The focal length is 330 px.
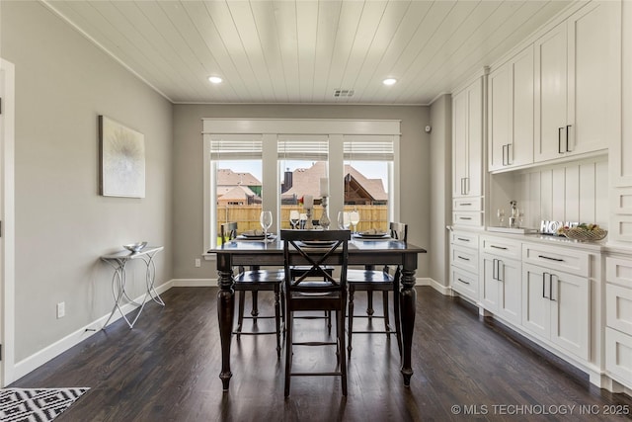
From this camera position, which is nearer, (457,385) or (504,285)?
(457,385)

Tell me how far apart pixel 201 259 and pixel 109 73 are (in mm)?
2642

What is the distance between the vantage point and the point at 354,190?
5039 millimetres

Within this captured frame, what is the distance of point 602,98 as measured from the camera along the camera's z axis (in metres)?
2.28

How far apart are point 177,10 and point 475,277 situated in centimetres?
384

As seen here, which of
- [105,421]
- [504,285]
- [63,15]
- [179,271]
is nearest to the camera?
[105,421]

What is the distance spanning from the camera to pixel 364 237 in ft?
9.48

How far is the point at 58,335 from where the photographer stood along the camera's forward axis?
2621 mm

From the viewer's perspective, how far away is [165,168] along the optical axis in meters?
4.64

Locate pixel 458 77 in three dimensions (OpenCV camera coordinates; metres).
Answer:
(1.69, -1.58, 3.96)

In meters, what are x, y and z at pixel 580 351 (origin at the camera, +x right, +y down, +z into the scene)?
(1.81, 0.96, 2.28)

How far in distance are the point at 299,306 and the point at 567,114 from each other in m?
2.50

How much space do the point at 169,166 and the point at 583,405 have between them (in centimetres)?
496

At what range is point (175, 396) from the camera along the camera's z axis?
2.04m

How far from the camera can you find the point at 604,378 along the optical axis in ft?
7.00

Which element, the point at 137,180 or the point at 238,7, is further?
the point at 137,180

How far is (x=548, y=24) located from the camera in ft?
8.99

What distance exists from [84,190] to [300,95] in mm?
2831

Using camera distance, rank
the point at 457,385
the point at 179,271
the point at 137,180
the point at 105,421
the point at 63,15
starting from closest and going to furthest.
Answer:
the point at 105,421 < the point at 457,385 < the point at 63,15 < the point at 137,180 < the point at 179,271

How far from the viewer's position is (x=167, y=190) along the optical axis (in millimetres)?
4707

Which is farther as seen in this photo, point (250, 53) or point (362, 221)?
point (362, 221)

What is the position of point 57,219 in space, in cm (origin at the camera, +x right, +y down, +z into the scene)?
(-202, 7, 261)

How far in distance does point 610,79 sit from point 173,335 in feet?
12.6
